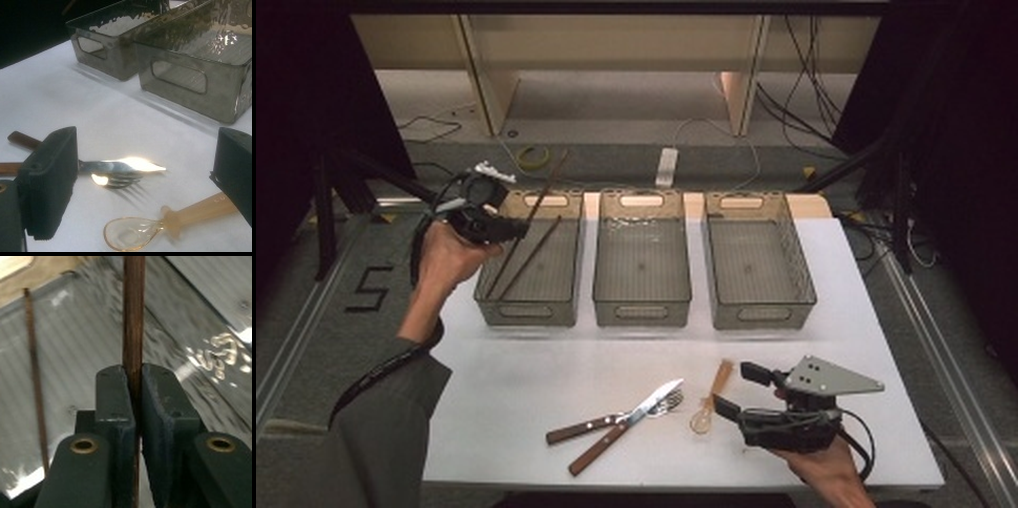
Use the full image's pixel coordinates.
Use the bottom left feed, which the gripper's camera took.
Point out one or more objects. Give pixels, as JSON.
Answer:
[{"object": "dark wooden chopstick", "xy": [133, 278]}]

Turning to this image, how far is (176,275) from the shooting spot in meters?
0.24

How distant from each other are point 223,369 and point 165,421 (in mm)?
190

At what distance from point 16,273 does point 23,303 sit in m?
0.03

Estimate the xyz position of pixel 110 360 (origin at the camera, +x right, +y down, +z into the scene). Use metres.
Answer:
(-0.014, -0.019, 0.289)

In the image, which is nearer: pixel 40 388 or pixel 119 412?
pixel 119 412

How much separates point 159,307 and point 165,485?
22.7cm

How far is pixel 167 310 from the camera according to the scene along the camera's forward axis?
0.28m

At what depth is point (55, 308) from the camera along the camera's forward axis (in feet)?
1.01

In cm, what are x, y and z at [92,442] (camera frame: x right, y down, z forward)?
(-0.7, 1.3, 7.1)

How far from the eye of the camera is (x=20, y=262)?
0.28 m

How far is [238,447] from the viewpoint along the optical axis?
0.07 meters

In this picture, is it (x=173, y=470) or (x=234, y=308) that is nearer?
(x=173, y=470)

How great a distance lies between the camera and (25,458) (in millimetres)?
257

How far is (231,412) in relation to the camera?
8.02 inches

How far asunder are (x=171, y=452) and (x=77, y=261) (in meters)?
0.27

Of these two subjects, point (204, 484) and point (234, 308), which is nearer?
point (204, 484)

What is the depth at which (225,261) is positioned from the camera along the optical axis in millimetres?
333
